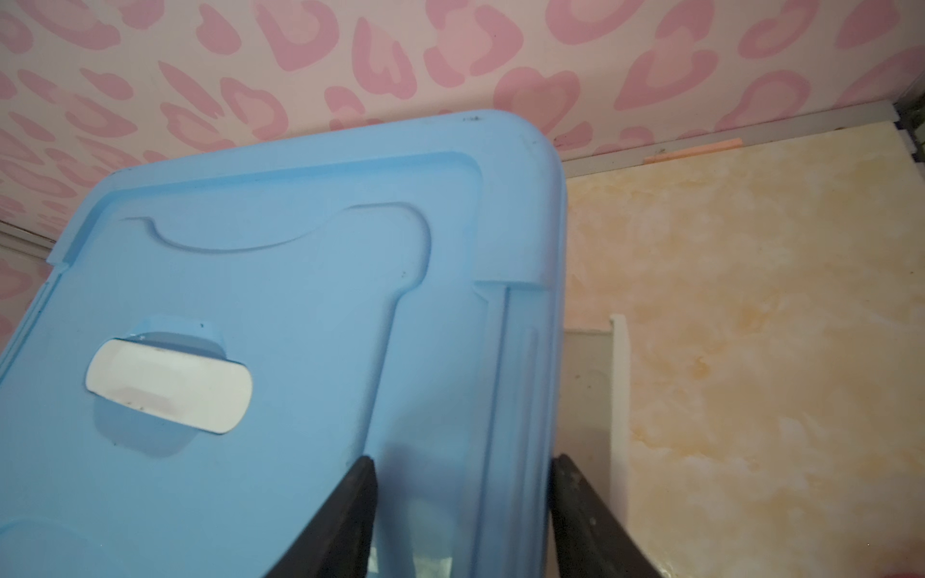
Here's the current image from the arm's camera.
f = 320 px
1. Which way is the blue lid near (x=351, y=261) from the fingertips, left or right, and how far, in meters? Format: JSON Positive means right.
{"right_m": -0.041}
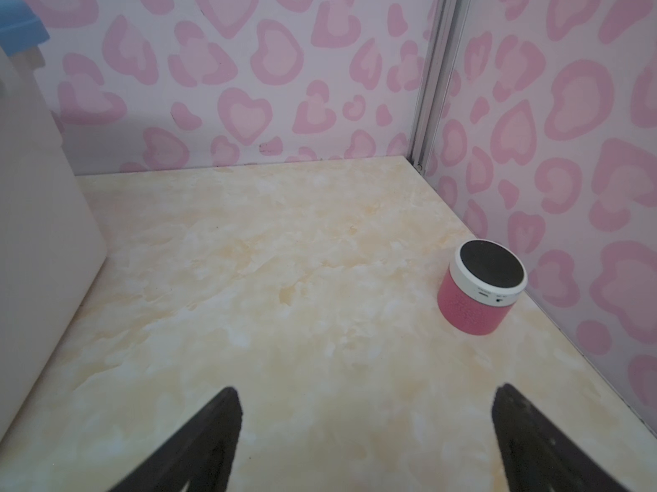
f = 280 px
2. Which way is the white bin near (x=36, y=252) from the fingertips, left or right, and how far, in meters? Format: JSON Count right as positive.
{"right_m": -0.210}
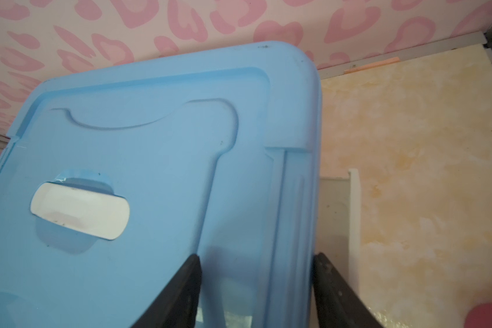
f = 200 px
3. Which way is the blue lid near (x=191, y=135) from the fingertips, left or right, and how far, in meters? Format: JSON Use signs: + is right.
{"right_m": -0.040}
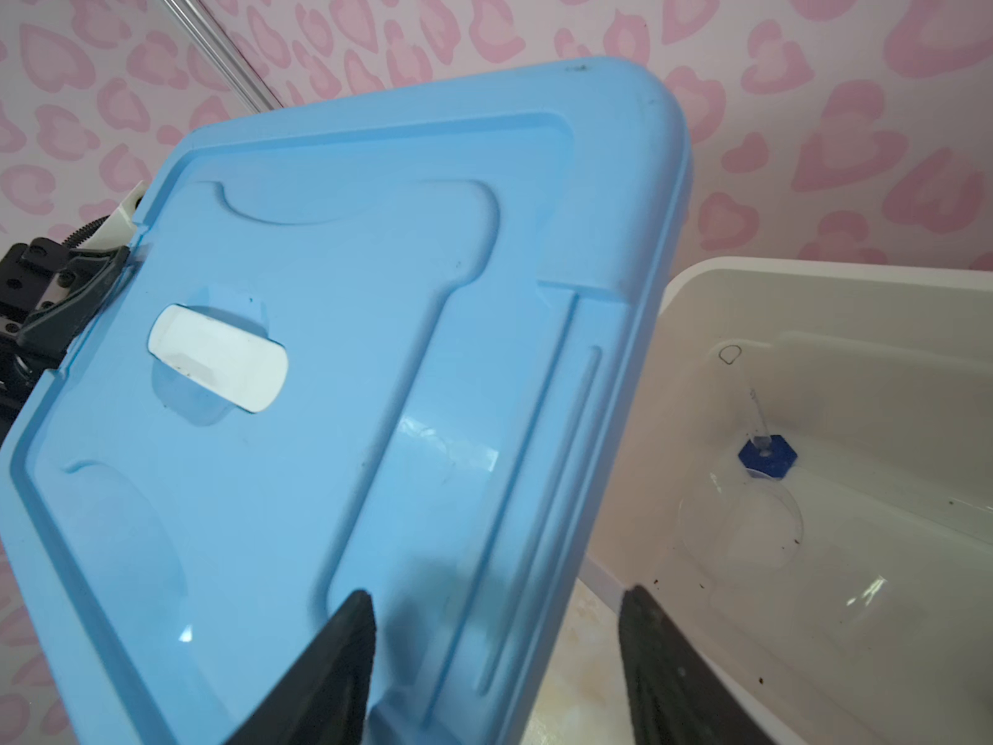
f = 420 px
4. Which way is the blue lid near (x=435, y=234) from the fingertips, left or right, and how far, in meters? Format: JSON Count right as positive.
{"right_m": -0.015}
